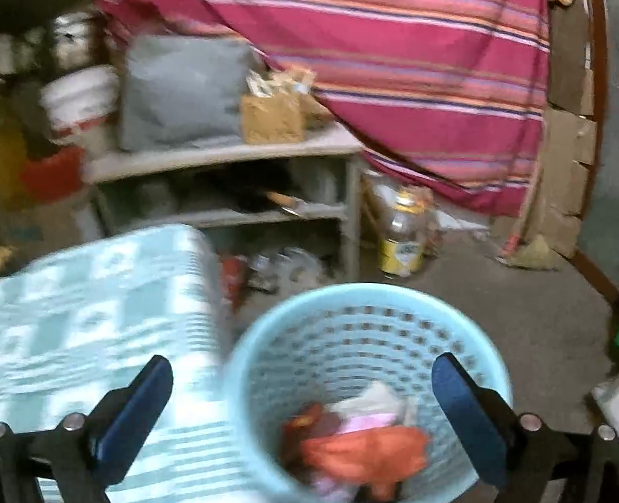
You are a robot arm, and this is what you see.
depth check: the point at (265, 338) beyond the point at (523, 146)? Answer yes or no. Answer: no
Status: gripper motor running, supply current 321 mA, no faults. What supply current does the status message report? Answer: 321 mA
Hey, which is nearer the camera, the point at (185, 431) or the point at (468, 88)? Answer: point at (185, 431)
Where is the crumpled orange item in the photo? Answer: It is inside the light blue perforated basket.
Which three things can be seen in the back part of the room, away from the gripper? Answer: Striped cloth, broom, bottle
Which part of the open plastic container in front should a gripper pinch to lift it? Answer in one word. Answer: Rim
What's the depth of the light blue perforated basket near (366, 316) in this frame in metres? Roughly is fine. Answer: 0.36
